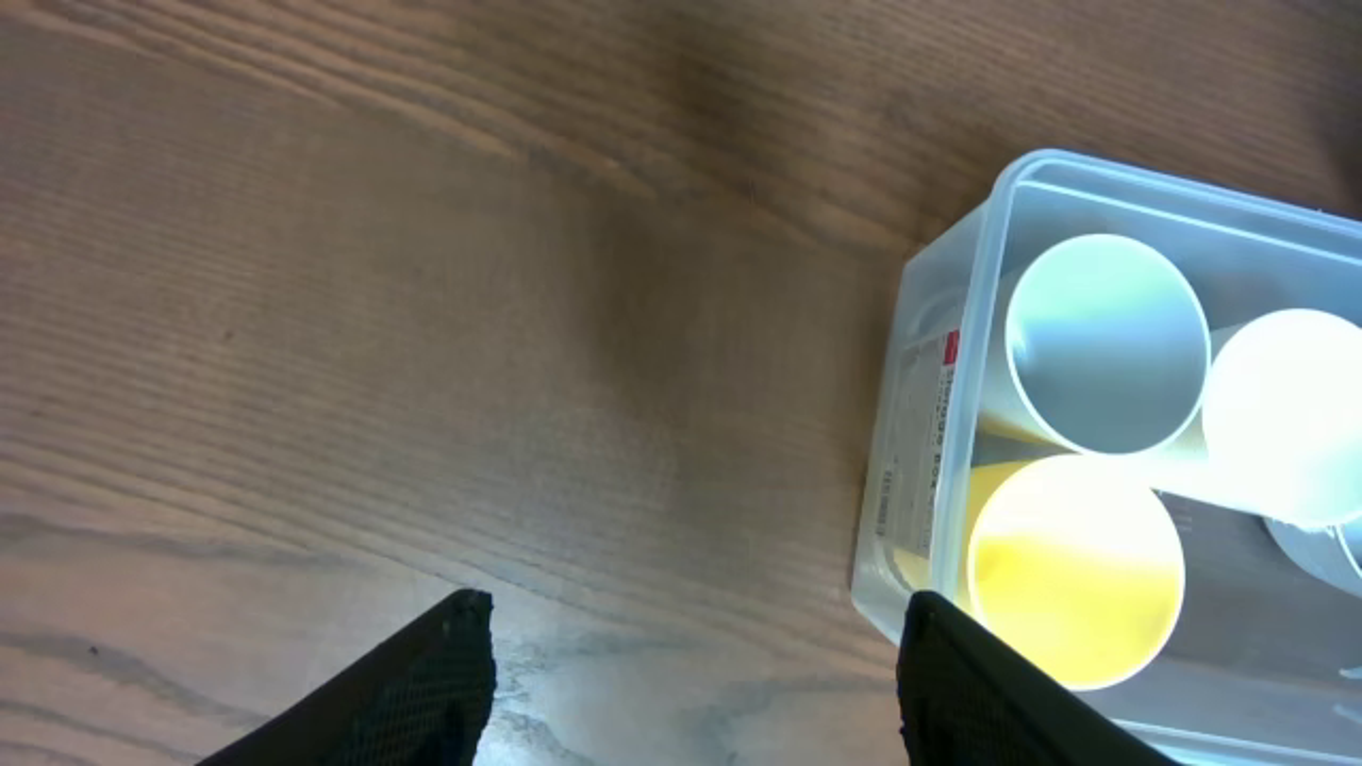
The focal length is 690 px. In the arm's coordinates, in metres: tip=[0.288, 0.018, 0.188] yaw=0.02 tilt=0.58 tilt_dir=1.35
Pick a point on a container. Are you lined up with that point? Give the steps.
Container: at (1246, 694)
Going straight down, the gripper lands at: (609, 515)
Offset right in the image ≈ 0.299 m
Offset up in the image ≈ -0.085 m
Image right, in the arm's axes = (cos(yaw), sin(yaw)) = (cos(0.02), sin(0.02)) = (1.000, 0.020)
Image up, in the arm's axes = (-sin(yaw), cos(yaw)) = (-0.020, 1.000)
Move = offset right × image right + offset up × image up = 0.299 × (1.000, 0.020) + (-0.085) × (-0.020, 1.000) = (0.301, -0.079) m
Goal = tip + move = (0.288, 0.018) + (0.301, -0.079) = (0.589, -0.061) m
Distance to move = √(0.301² + (-0.079)²) = 0.311 m
Lined up (within 0.02 m)? 0.311 ≥ 0.02, so no
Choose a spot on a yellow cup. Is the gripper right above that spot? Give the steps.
Yellow cup: at (1075, 571)
Going straight down, the gripper lands at: (609, 515)
Offset right in the image ≈ 0.160 m
Offset up in the image ≈ -0.015 m
Image right, in the arm's axes = (cos(yaw), sin(yaw)) = (cos(0.02), sin(0.02)) = (1.000, 0.020)
Image up, in the arm's axes = (-sin(yaw), cos(yaw)) = (-0.020, 1.000)
Move = offset right × image right + offset up × image up = 0.160 × (1.000, 0.020) + (-0.015) × (-0.020, 1.000) = (0.160, -0.012) m
Goal = tip + move = (0.288, 0.018) + (0.160, -0.012) = (0.448, 0.006) m
Distance to move = √(0.160² + (-0.012)²) = 0.160 m
Lined up (within 0.02 m)? 0.160 ≥ 0.02, so no
